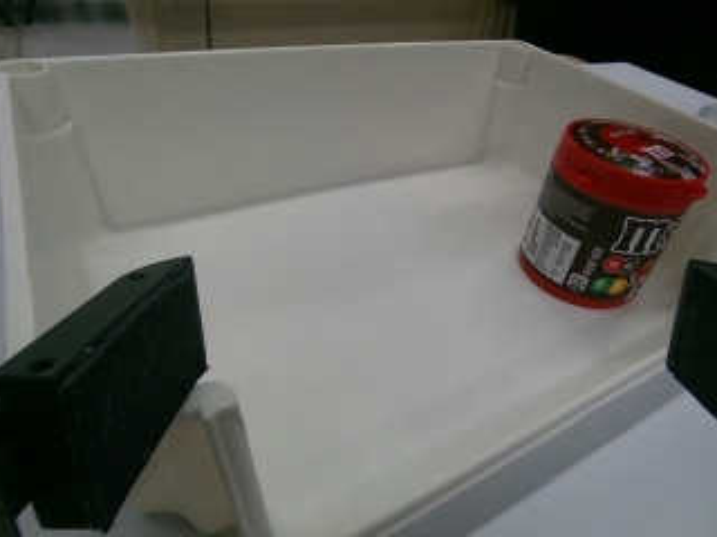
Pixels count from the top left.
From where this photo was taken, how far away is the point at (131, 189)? 24.6 cm from the camera.
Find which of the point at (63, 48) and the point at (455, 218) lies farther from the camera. That's the point at (63, 48).
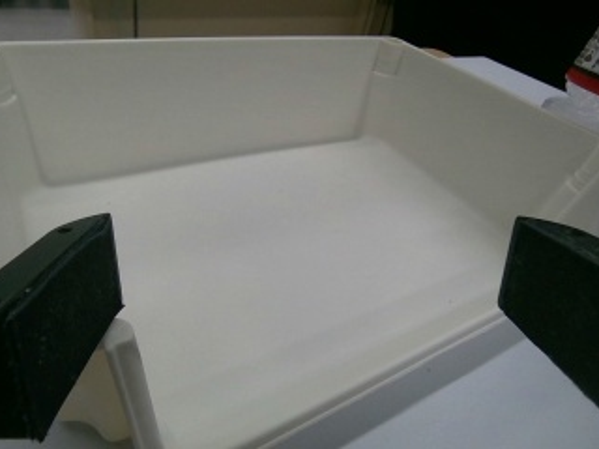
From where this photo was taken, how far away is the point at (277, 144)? 31.6 cm from the camera.
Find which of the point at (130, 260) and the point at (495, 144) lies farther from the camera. That's the point at (495, 144).
